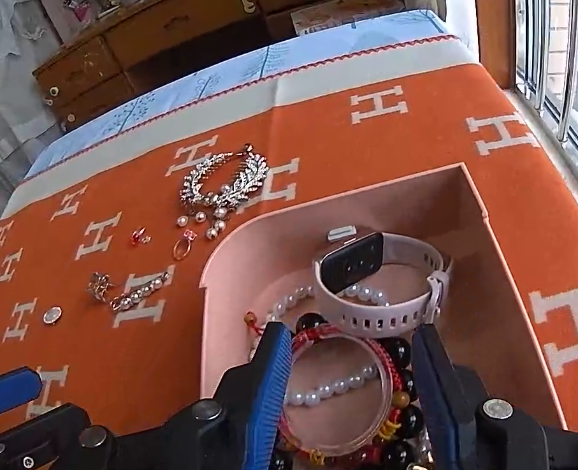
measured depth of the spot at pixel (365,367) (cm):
16.9
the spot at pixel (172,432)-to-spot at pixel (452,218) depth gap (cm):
12.0
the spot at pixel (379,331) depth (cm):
15.0
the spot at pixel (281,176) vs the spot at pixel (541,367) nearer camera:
spot at pixel (541,367)
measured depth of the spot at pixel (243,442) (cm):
7.2
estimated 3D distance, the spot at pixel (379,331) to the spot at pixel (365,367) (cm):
2.9
